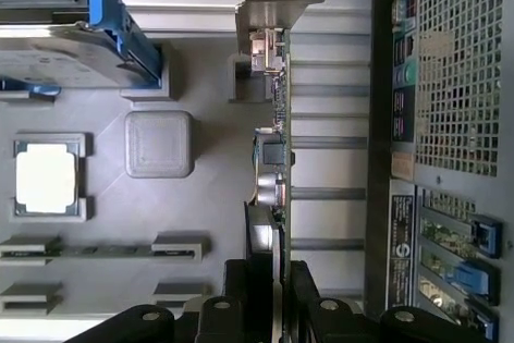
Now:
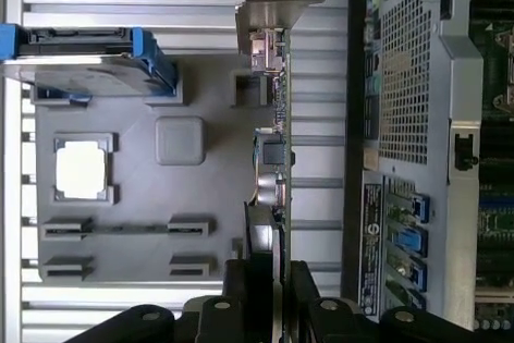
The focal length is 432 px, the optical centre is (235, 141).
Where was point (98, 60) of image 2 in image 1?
[46, 32]
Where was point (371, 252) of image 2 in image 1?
[401, 278]
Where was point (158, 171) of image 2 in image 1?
[141, 180]
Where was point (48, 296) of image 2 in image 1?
[8, 331]
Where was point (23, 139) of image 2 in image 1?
out of view
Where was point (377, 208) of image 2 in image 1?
[407, 225]
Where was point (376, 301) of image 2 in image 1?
hidden
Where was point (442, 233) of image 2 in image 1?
out of view
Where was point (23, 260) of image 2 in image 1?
out of view
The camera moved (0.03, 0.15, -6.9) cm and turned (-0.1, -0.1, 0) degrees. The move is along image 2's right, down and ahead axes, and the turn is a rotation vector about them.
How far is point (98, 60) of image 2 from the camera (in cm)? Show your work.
Match in image 1: (46, 32)
Lens distortion: small
Corrected for the turn = (46, 32) rotated by (0.1, 0.1, 0) degrees = (47, 31)
Disparity in x = 47 − 98 = -51 px
Pixels from centre = 47 − 235 = -188 px
Depth = (focal length × move right − pixels from centre × move ahead) / disparity = (432 × 0.03 − (-188) × (-6.9)) / (-51) = (12.96 − 1297.2) / (-51) = -1284.24 / (-51) = 25.2 cm
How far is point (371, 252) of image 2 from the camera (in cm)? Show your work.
Match in image 1: (401, 278)
Lens distortion: small
Corrected for the turn = (401, 278) rotated by (0.1, 0.1, 0) degrees = (402, 277)
Disparity in x = 402 − 371 = 31 px
Pixels from centre = 402 − 235 = 167 px
Depth = (focal length × move right − pixels from centre × move ahead) / disparity = (432 × 0.03 − 167 × (-6.9)) / 31 = (12.96 − (-1152.3)) / 31 = 1165.26 / 31 = 37.6 cm
